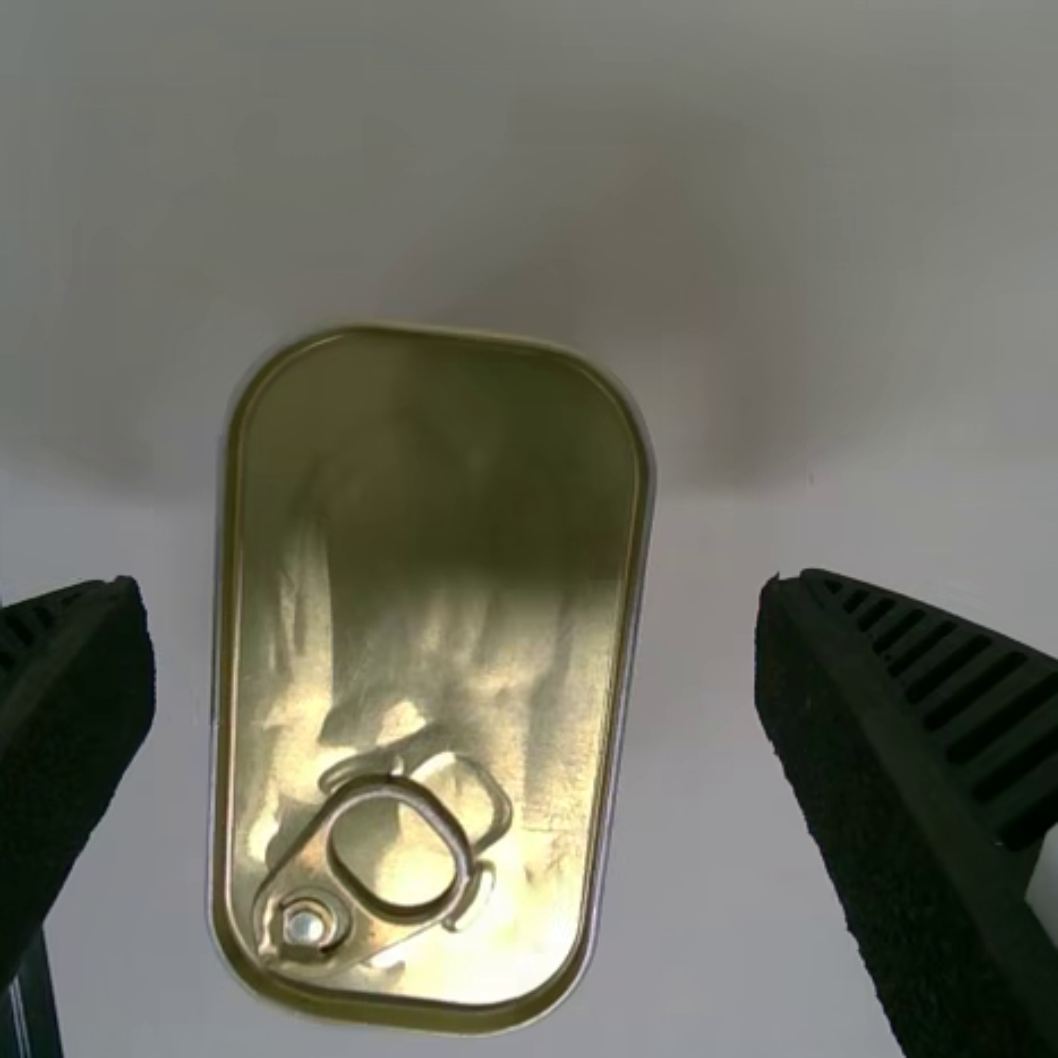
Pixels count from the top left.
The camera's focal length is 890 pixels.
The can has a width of 2.2 inches.
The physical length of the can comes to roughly 3.9 inches.
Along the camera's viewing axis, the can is 4.6 inches out.
